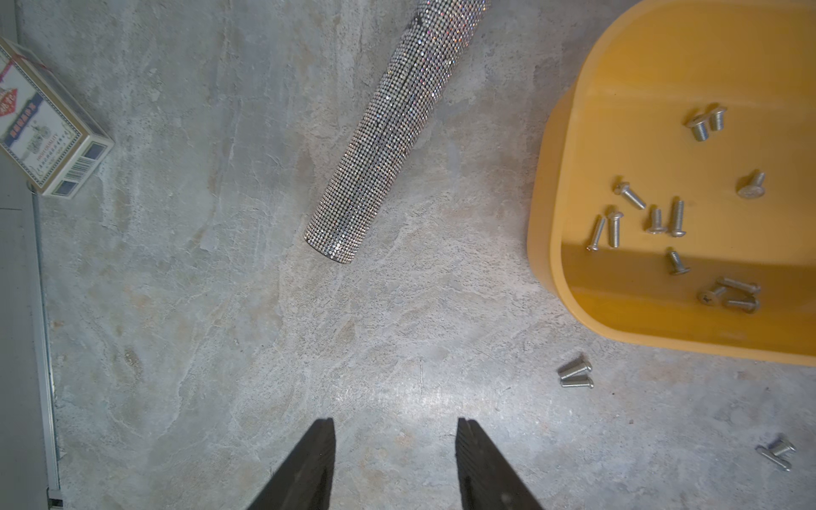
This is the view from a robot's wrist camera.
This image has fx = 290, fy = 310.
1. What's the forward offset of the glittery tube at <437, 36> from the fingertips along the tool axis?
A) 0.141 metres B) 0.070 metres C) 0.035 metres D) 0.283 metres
A
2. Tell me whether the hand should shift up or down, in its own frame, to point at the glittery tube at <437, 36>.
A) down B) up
B
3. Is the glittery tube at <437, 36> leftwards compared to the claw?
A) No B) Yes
A
